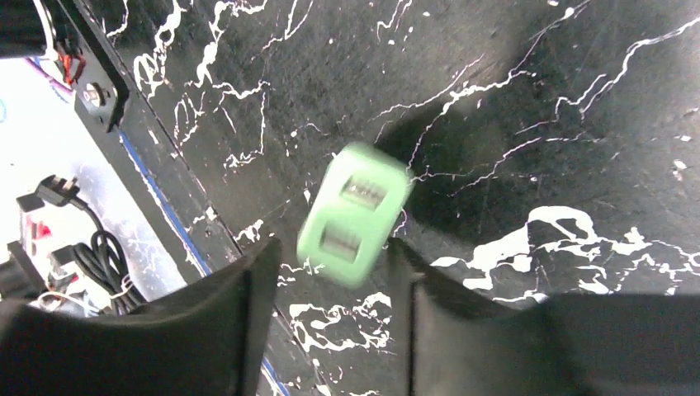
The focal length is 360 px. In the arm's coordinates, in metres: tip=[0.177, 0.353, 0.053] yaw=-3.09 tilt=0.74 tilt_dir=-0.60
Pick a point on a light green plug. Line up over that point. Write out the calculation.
Light green plug: at (355, 213)
Going straight down, the gripper lands at: (377, 211)
Gap right in the image ~ 0.014 m, after correcting for the viewing angle (in raw pixels, the point is left of the landing spot)
Gap up in the image ~ 0.020 m
Image right, in the arm's axes = (cos(yaw), sin(yaw)) = (cos(-3.09), sin(-3.09)) = (-0.999, -0.052)
Image up, in the arm's axes = (-sin(yaw), cos(yaw)) = (0.052, -0.999)
Move = gap right * image right + gap up * image up = 0.014 * (-0.999, -0.052) + 0.020 * (0.052, -0.999) = (-0.013, -0.021) m
New position = tip + move = (0.177, 0.353) + (-0.013, -0.021) = (0.164, 0.332) m
Length of the move = sqrt((-0.013)**2 + (-0.021)**2) = 0.025 m
Lined up already (within 0.02 m)? 0.025 >= 0.02, so no
